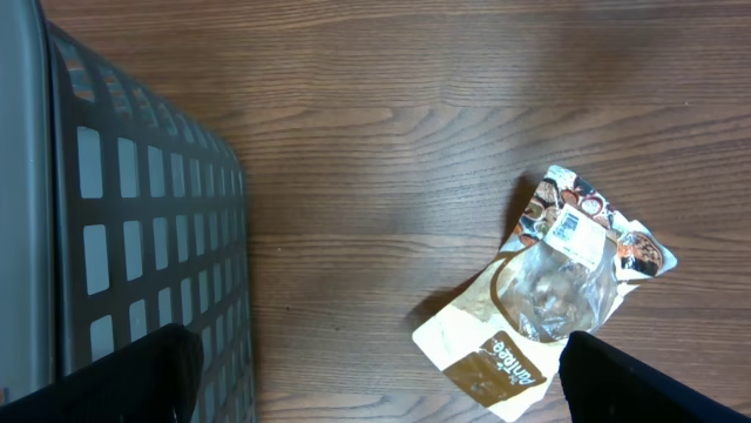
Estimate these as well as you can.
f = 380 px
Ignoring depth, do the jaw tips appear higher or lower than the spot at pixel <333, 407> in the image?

Higher.

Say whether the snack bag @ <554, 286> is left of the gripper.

no

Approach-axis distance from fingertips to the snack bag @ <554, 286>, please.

About 20.8 cm.

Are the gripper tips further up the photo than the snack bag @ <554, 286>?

No.

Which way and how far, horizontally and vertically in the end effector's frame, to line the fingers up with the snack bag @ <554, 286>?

16.0 cm to the right / 13.8 cm down.

